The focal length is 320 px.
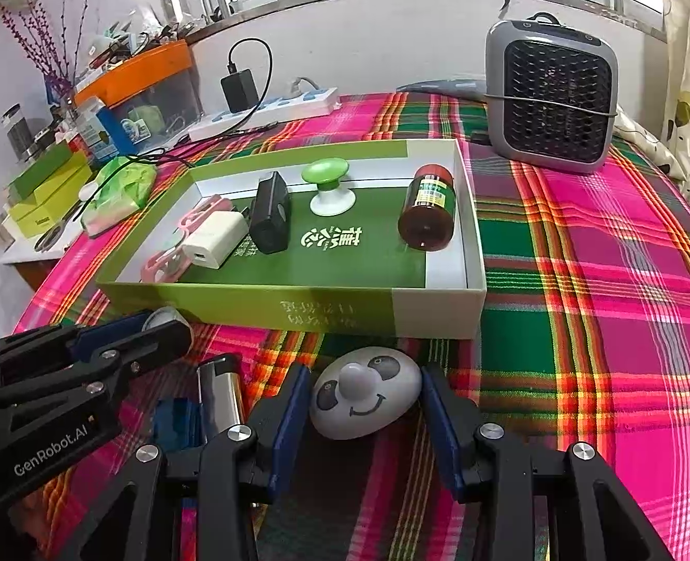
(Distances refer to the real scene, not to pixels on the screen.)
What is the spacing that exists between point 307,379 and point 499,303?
10.3 centimetres

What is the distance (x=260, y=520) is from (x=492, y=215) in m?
0.22

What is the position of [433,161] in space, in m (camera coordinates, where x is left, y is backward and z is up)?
(-0.065, -0.221, 0.090)

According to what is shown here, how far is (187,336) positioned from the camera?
5.66 inches

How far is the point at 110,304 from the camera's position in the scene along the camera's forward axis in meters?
0.21

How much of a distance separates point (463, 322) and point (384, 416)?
0.177 feet

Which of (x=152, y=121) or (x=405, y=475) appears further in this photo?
(x=152, y=121)

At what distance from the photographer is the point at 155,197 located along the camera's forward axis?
33.2 cm

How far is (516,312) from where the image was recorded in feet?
0.47

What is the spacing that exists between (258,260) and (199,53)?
0.69 m

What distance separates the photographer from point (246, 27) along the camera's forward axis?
19.75 inches

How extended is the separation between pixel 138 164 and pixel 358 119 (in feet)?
1.01

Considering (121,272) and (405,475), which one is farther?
(121,272)

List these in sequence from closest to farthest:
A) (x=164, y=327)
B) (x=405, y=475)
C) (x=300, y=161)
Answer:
(x=405, y=475)
(x=164, y=327)
(x=300, y=161)

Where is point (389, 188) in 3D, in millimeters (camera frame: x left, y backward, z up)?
(-33, -231, 69)

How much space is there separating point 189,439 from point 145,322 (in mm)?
72

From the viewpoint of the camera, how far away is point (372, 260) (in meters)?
0.18

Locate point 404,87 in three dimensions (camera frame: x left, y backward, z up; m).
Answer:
(-0.092, -0.442, 0.313)

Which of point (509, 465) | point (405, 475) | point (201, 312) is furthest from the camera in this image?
point (201, 312)

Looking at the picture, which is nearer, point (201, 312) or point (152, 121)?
point (201, 312)

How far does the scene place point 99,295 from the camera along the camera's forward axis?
22.5 cm

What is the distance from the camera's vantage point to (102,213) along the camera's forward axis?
0.943ft

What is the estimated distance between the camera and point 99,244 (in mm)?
295
